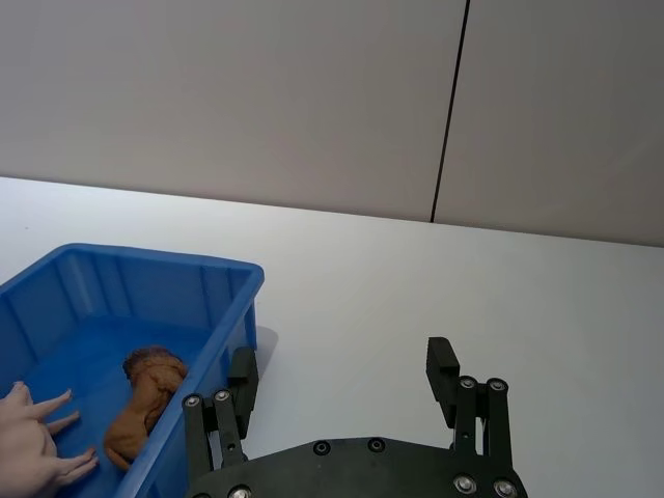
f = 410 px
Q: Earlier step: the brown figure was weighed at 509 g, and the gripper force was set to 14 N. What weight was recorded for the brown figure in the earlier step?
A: 509 g
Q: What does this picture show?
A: A black two-fingered gripper is held open above a white surface, beside a blue plastic container holding a pink animal figure and a brown one.
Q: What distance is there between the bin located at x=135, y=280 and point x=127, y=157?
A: Approximately 33.6 cm
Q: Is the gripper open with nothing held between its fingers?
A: Yes, the gripper's fingers are apart and nothing is held between them.
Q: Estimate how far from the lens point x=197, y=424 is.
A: Approximately 13.9 cm
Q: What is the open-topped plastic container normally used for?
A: Storing or carrying things
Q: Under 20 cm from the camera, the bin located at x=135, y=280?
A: Nope
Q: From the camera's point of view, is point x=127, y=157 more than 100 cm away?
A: Nope
